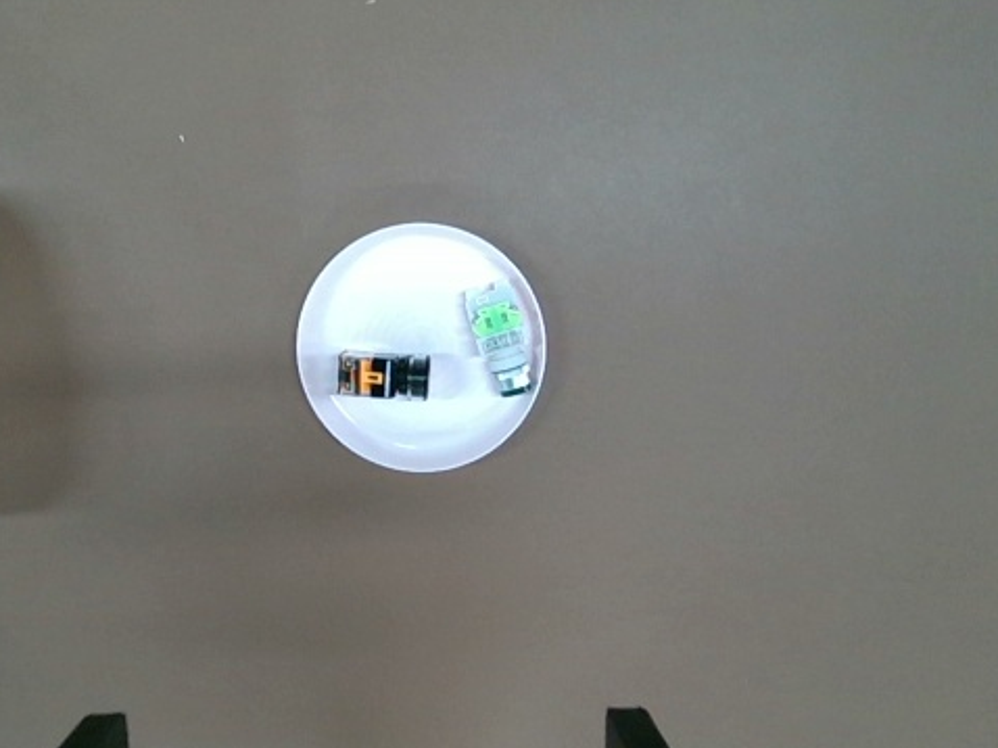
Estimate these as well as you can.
Operator: In the gripper's camera frame: up or down to point at the orange switch at pixel (385,379)?
Robot: up
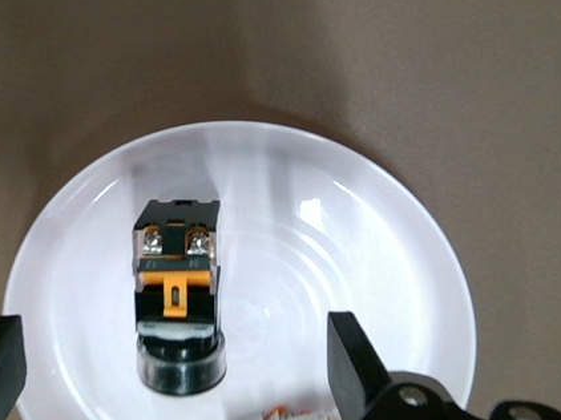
Operator: In the gripper's camera frame: up or down to point at the pink plate at pixel (351,227)?
Robot: up
